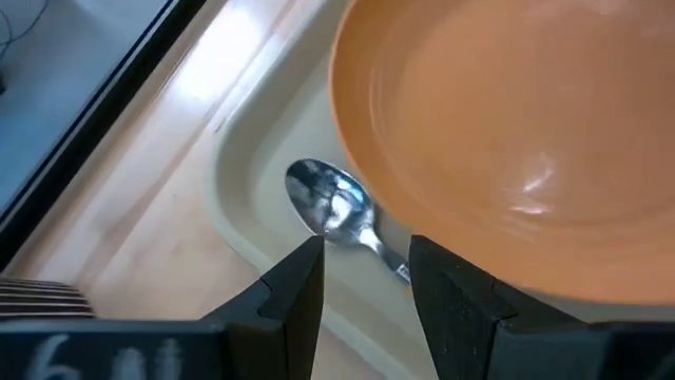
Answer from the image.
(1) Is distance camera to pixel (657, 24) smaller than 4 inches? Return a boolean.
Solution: false
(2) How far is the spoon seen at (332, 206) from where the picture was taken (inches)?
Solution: Looks like 8.1 inches.
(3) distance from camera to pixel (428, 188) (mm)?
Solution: 199 millimeters from the camera.
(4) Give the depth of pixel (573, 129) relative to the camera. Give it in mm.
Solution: Pixel (573, 129) sits about 190 millimeters away.
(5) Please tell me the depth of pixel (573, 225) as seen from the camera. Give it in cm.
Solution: Its depth is about 17.3 centimeters.
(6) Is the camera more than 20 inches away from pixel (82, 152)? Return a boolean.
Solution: false
